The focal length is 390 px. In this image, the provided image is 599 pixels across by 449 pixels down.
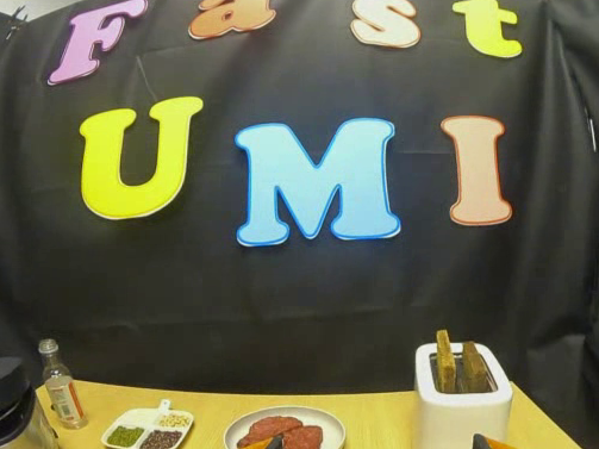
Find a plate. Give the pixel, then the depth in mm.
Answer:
(331, 440), 503 mm

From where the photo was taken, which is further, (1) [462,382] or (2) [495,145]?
(2) [495,145]

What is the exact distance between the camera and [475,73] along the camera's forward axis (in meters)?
0.87

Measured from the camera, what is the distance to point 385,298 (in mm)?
823

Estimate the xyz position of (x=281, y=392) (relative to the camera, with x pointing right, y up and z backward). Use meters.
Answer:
(-0.056, -0.438, -0.819)

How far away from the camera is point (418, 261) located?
32.49 inches

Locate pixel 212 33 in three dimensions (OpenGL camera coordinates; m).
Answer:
(-0.263, 0.593, -0.905)

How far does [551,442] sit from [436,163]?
70.2 cm

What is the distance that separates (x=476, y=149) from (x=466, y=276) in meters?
0.35

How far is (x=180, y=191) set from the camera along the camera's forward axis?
0.86m

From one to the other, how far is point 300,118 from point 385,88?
221 millimetres

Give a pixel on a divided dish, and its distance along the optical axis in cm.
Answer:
[149,432], 55.6 cm

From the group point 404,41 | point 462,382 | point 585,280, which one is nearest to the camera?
point 462,382

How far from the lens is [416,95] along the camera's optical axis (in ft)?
2.84

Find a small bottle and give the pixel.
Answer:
(60, 399)

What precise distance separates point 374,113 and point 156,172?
0.53m

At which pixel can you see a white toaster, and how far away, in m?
(461, 419), 0.353 m

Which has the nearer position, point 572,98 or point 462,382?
point 462,382

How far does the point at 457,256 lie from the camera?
0.82 meters

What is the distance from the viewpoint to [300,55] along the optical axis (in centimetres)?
88.6

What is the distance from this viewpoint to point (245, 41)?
35.14 inches
